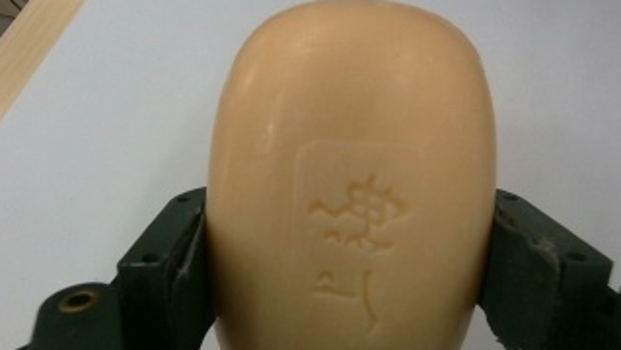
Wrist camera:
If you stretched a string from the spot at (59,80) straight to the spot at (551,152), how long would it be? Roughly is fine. About 332 millimetres
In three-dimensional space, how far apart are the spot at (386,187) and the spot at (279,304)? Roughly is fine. About 30 millimetres
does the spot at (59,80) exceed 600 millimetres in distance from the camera Nope
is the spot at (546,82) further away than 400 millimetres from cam Nope
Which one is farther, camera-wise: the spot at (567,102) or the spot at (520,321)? The spot at (567,102)
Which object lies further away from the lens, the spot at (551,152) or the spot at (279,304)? The spot at (551,152)
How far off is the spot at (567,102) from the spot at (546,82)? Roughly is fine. About 16 millimetres
